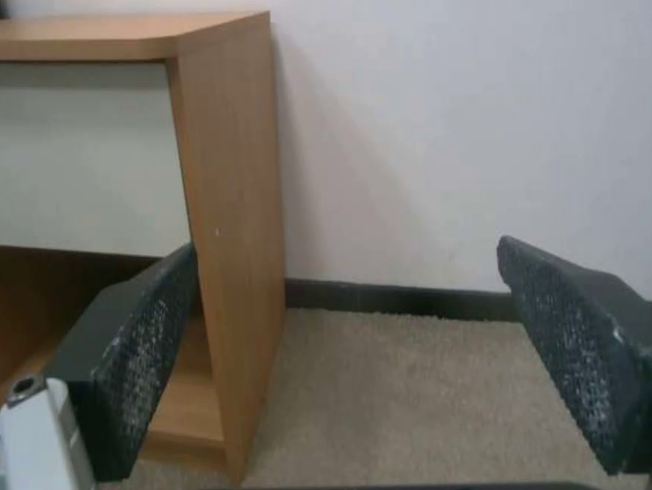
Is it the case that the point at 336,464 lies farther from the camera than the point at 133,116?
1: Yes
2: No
1: Yes

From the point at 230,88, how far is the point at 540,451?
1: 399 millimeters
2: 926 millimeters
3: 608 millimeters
3: 608 millimeters

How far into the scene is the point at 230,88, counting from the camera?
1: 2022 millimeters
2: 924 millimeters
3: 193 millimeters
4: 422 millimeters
4: 422 millimeters

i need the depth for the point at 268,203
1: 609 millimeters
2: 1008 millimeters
1: 609 millimeters

